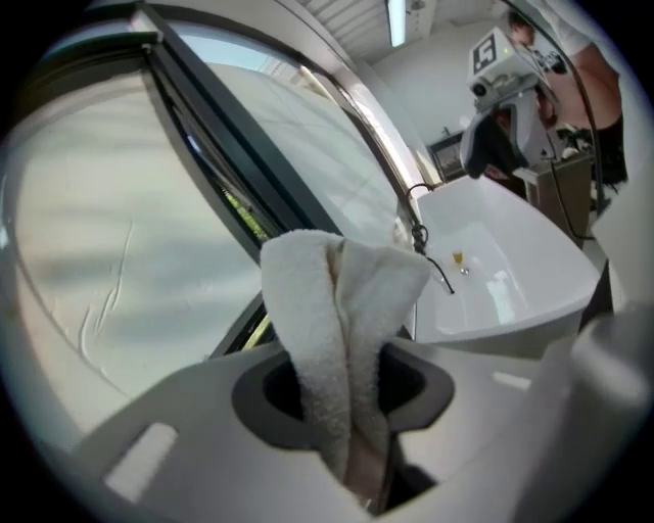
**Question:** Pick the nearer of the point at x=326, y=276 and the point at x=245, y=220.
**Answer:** The point at x=326, y=276.

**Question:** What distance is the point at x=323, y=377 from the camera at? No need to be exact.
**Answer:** Roughly 7 cm.

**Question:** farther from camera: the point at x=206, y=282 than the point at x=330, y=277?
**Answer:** Yes.

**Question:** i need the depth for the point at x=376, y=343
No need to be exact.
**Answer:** Roughly 8 cm.

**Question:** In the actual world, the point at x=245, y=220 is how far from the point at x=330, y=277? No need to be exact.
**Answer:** Roughly 26 cm.

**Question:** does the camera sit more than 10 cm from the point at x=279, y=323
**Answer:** No.

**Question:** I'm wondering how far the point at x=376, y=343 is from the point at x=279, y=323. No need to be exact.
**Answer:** Roughly 6 cm.

